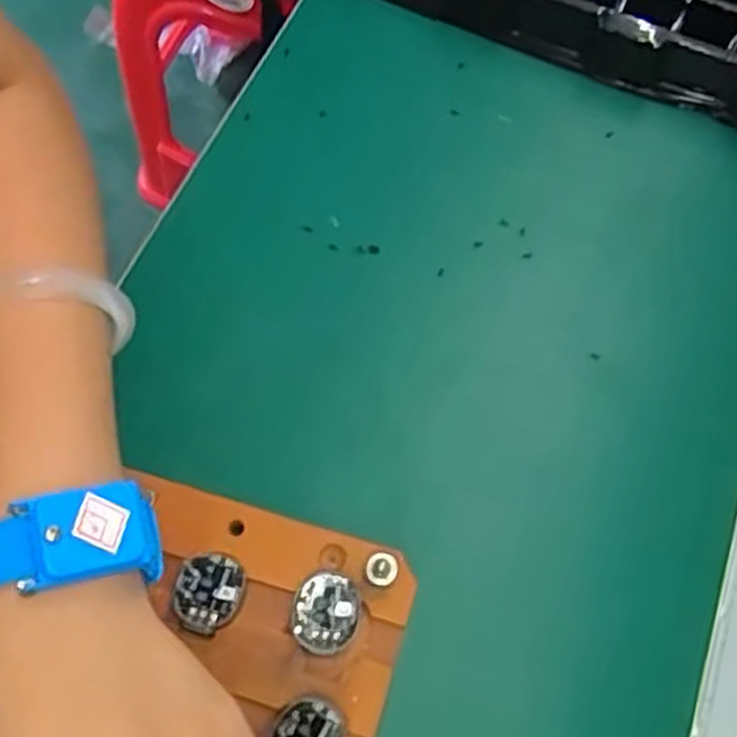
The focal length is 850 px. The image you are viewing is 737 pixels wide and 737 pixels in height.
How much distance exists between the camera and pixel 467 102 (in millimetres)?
447

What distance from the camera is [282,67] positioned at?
458mm

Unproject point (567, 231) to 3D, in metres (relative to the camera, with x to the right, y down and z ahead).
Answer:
(0.100, -0.069, 0.419)

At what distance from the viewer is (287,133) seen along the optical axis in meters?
0.445

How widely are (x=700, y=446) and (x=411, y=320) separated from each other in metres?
0.142

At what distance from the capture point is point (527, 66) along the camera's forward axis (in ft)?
1.511

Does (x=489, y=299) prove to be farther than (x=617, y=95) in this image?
No

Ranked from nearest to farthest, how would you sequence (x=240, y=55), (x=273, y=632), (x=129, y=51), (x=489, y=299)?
(x=273, y=632) < (x=489, y=299) < (x=129, y=51) < (x=240, y=55)

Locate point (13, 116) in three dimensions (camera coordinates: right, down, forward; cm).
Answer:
(-12.9, -9.3, 31.4)

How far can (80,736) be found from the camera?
25.3cm

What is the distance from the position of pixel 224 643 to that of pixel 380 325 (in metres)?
0.153

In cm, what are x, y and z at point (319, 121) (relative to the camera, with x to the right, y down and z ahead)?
(-2.6, -13.3, 45.0)

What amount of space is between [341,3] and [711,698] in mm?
399

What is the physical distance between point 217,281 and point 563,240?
0.171 m

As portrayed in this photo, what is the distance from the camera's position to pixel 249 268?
1.364ft

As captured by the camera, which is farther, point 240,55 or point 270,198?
point 240,55

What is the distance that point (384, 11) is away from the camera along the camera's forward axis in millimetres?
478

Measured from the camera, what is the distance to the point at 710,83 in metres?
0.433

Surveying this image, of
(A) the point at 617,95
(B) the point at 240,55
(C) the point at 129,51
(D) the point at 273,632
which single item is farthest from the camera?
(B) the point at 240,55

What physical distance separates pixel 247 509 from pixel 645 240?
9.00 inches

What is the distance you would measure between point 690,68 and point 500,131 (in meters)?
0.105

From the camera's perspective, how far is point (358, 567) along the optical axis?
13.50 inches

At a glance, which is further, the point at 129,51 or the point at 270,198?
the point at 129,51
